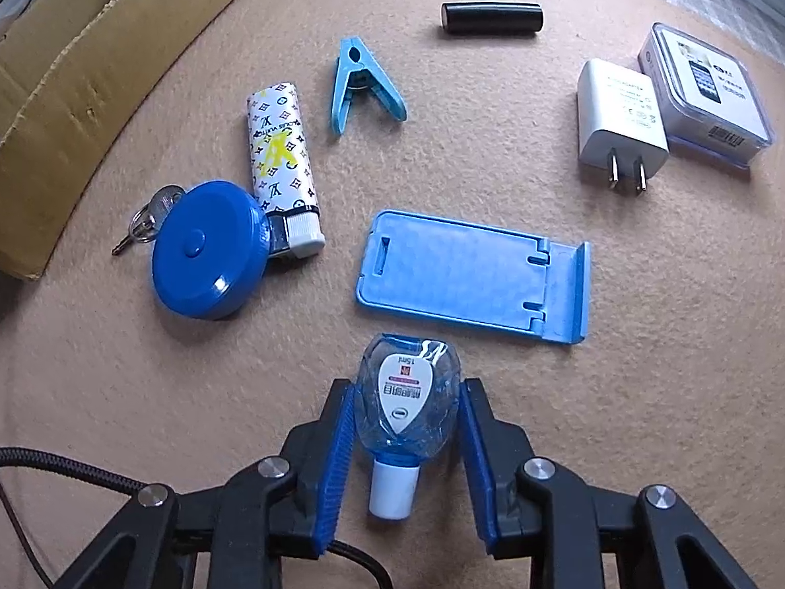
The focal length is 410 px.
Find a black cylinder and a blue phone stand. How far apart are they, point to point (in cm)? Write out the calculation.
Black cylinder: pixel (491, 19), depth ≈ 17.1 cm
Blue phone stand: pixel (473, 284), depth ≈ 13.5 cm
Gap in the image plane ≈ 13.6 cm
Depth gap = 17.1 - 13.5 = 3.6 cm
Total distance = sqrt(gap in the image plane^2 + depth gap^2) = sqrt(13.6^2 + 3.6^2) = 14.1 cm
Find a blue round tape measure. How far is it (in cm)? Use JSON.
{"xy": [206, 250], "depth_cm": 12.5}
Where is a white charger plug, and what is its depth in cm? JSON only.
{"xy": [621, 126], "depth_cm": 13.4}
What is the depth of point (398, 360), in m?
0.11
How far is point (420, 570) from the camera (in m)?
0.11
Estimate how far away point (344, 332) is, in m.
0.14
